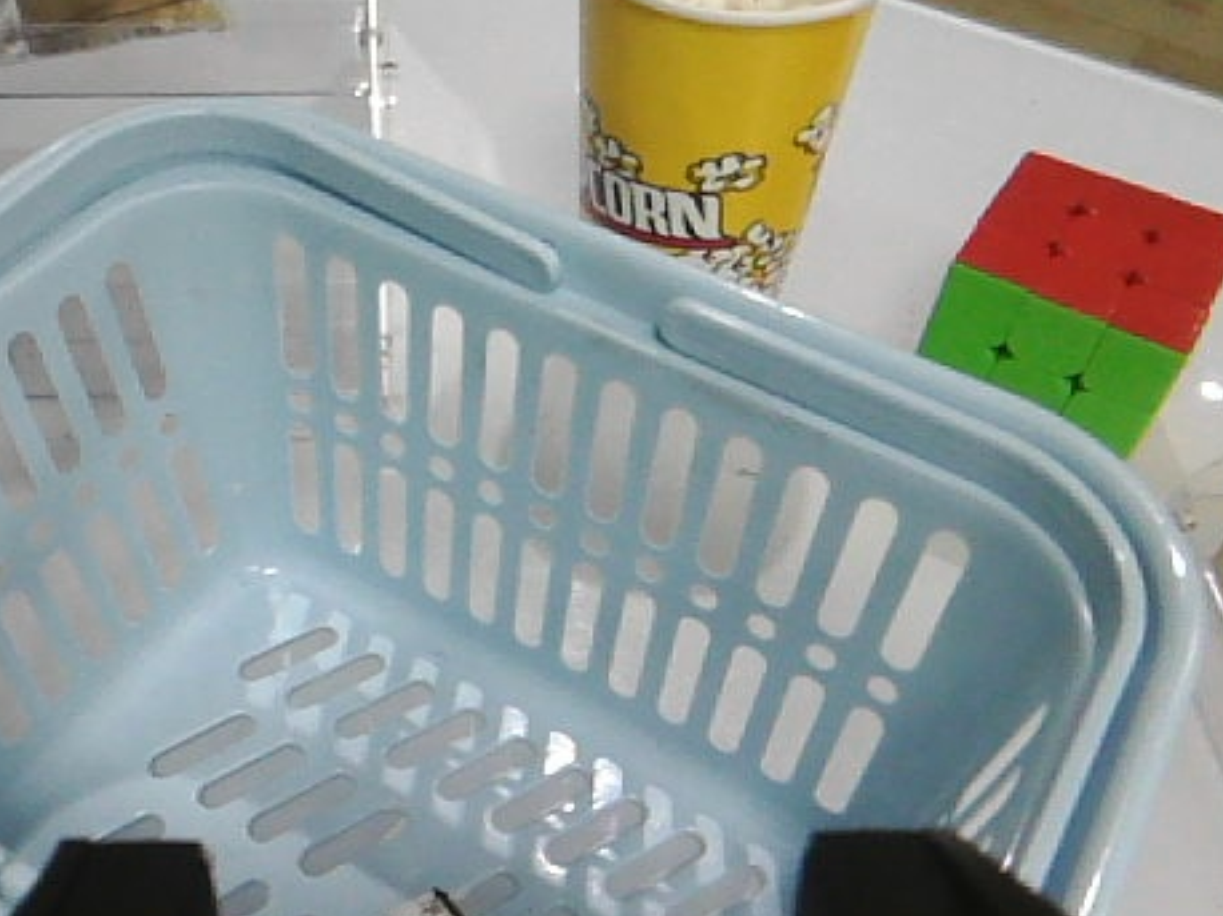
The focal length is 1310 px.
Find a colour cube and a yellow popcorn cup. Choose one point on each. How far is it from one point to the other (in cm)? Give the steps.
Colour cube: at (1082, 287), depth ≈ 47.9 cm
Yellow popcorn cup: at (714, 89), depth ≈ 45.5 cm
Offset in the image plane ≈ 15.1 cm
Depth offset = 47.9 - 45.5 = 2.4 cm
Total distance = √(offset in the image plane² + depth offset²) = √(15.1² + 2.4²) = 15.3 cm
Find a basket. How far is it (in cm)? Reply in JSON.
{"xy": [263, 490], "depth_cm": 47.4}
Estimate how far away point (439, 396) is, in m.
0.414
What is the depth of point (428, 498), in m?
0.435
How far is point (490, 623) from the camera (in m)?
0.460
